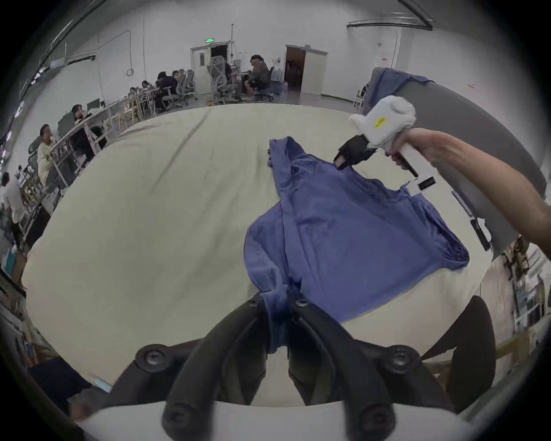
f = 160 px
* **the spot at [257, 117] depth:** 0.70 m
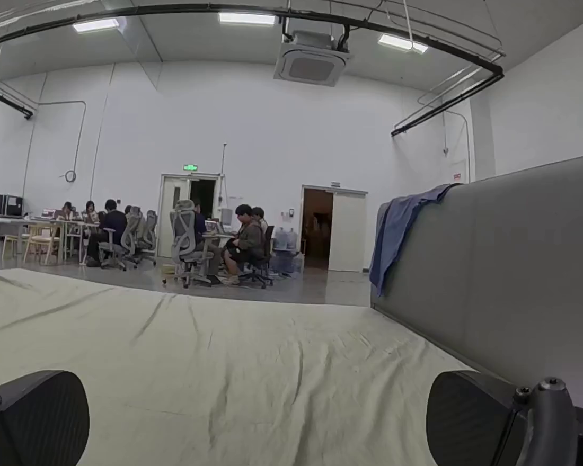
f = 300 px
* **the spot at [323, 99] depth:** 7.43 m
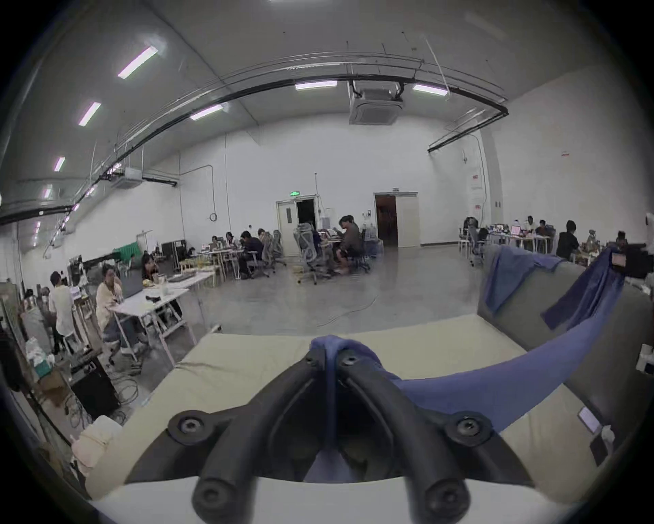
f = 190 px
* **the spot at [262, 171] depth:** 6.33 m
